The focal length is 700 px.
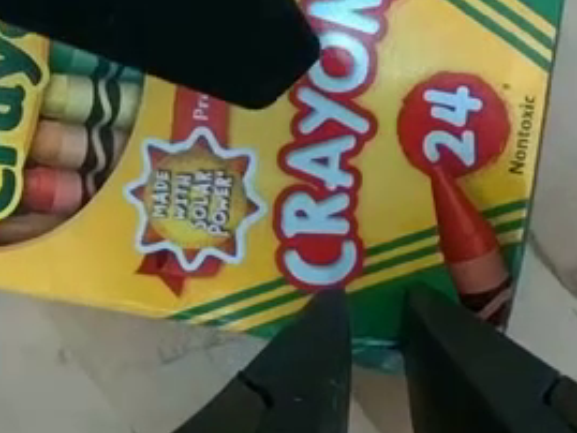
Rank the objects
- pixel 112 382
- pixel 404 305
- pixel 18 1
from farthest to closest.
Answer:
pixel 112 382
pixel 404 305
pixel 18 1

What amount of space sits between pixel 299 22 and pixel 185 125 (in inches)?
1.17

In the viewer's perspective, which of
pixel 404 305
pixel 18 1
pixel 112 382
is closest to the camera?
pixel 18 1

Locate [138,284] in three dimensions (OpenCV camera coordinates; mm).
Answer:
(-24, 11, 113)

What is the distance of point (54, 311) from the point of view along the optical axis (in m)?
0.142

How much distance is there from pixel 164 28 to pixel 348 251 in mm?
48

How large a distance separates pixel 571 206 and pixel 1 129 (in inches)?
4.05

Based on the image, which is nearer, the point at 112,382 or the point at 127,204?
the point at 127,204

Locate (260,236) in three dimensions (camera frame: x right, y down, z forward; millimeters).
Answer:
(-4, 3, 110)

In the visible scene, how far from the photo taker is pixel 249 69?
0.284 feet

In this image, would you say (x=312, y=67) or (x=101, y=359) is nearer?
(x=312, y=67)

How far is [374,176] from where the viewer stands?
0.351 ft

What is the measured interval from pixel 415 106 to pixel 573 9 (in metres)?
0.059

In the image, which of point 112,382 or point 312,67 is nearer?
point 312,67

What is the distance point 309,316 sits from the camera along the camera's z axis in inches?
3.64

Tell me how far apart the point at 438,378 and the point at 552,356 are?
0.168 ft

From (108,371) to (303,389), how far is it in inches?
2.98

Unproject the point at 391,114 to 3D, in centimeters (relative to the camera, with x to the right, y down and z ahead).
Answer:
(1.6, -1.6, 10.6)

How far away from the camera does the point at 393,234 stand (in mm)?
108

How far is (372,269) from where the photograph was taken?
0.356 ft

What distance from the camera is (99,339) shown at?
139 millimetres

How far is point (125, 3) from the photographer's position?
0.231 ft

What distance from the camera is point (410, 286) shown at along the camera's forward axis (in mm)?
107
